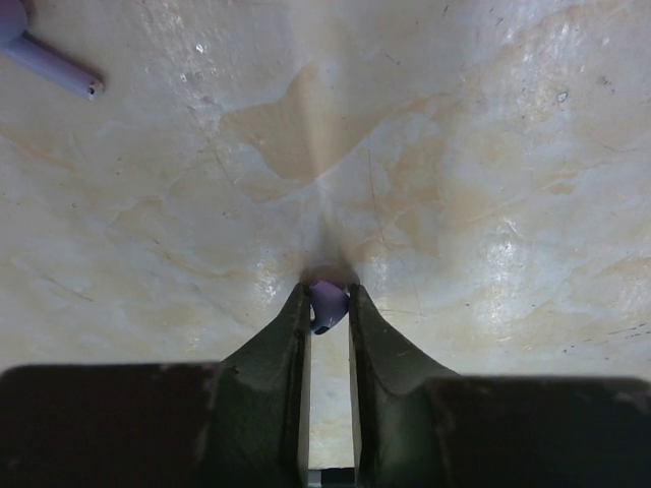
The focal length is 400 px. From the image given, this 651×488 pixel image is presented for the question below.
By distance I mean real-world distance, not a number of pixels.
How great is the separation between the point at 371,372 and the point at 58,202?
0.115 meters

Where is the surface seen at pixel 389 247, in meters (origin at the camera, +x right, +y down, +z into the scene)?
(0.020, 0.001, 0.136)

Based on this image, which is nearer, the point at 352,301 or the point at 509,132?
the point at 509,132

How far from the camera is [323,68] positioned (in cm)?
9.7

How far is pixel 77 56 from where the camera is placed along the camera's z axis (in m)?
0.096

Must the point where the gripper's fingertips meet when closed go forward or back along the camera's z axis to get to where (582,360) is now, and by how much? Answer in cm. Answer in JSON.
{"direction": "forward", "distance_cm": 2.9}

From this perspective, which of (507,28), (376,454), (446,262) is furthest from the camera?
(446,262)

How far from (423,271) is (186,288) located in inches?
3.51

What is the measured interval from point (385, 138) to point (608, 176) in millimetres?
67

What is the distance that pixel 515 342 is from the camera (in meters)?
0.170

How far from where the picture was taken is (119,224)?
131 millimetres

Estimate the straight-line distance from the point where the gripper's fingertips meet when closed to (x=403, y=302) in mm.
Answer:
28

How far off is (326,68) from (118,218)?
3.28 inches

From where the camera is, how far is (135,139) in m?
0.111

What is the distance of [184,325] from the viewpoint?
0.168m

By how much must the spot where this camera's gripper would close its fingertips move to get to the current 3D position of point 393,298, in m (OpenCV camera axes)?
(0.023, 0.001, 0.003)

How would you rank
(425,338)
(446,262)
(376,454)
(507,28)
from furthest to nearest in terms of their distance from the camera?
(425,338), (446,262), (507,28), (376,454)

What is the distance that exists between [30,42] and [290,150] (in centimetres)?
6.6

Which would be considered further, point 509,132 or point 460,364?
point 460,364

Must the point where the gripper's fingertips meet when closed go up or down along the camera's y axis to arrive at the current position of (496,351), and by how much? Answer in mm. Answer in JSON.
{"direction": "down", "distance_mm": 28}

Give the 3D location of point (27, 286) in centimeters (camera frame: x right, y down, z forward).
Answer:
(-11.8, 1.6, 15.3)

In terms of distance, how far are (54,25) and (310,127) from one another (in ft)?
0.211

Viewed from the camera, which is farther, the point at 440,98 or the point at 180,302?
the point at 180,302

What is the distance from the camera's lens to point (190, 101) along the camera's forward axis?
0.339 feet

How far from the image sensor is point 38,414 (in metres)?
0.033

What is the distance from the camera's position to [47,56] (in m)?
0.093

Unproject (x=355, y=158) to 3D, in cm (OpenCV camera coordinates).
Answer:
(0.7, -2.5, 11.3)
